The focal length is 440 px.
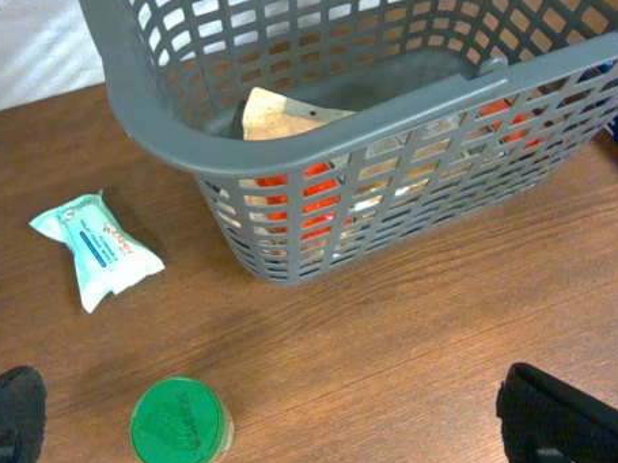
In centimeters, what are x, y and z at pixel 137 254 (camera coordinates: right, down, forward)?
(-17.4, 2.3, 44.0)

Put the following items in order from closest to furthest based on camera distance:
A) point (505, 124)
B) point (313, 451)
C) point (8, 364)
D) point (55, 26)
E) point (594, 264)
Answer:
point (505, 124)
point (313, 451)
point (8, 364)
point (594, 264)
point (55, 26)

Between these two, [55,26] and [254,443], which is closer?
[254,443]

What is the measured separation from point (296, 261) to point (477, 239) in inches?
8.99

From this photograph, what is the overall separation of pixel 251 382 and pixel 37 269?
26.3cm

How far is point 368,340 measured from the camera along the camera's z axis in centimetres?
43.0

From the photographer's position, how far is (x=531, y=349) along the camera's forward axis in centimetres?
43.1

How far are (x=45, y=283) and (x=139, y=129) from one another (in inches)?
13.50

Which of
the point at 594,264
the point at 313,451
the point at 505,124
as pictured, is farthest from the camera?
the point at 594,264

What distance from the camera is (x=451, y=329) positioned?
438 millimetres

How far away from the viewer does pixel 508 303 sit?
1.484 ft

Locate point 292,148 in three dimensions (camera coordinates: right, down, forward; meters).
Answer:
(-0.007, -0.035, 0.190)

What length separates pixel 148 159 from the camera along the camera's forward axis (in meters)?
0.531

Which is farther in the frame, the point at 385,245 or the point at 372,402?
the point at 385,245

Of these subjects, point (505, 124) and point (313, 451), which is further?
point (313, 451)

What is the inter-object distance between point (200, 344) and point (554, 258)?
0.379 meters

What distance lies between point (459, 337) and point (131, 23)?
382mm

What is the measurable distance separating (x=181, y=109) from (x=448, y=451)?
0.410 m

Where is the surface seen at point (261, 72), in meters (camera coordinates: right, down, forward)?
(-0.054, -0.180, 0.498)

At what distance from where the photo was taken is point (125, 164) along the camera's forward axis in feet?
1.728

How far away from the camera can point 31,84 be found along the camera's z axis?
558 mm

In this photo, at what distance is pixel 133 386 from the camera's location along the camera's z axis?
1.321 feet

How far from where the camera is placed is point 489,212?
504 mm
